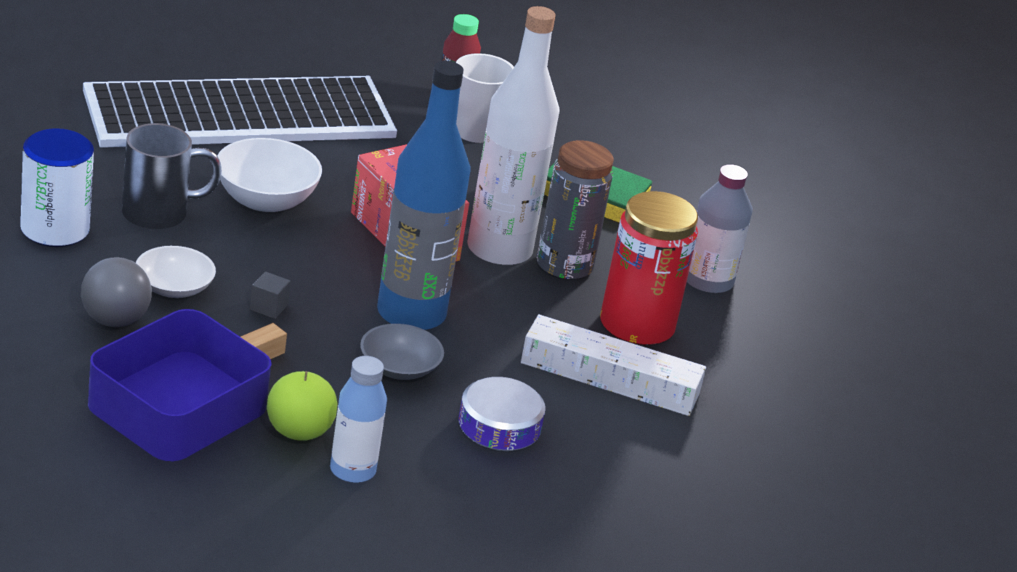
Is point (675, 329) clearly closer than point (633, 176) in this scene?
Yes

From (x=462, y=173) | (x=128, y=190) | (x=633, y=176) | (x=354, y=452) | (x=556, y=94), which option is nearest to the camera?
(x=354, y=452)

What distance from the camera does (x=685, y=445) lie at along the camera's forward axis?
2325 millimetres

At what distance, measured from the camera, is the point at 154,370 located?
2291mm

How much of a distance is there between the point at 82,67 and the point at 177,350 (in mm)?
590

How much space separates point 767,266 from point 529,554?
62.4cm

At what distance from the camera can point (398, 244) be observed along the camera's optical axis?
7.780 ft

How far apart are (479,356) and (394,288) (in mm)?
116

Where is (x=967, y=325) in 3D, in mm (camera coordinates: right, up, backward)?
(526, -45, -2590)

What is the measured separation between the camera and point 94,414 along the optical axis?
2223 mm

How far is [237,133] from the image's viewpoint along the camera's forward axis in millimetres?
2672

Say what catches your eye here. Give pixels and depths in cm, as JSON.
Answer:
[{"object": "keyboard", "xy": [242, 109], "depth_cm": 271.8}]

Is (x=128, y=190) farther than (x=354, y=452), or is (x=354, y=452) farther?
(x=128, y=190)

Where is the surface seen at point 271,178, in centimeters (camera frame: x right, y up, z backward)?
(-27.4, 12.4, -261.4)

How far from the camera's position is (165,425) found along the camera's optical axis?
215.8 cm

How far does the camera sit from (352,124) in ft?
8.932

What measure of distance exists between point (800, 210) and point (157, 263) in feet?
2.623

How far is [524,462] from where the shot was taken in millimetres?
2262
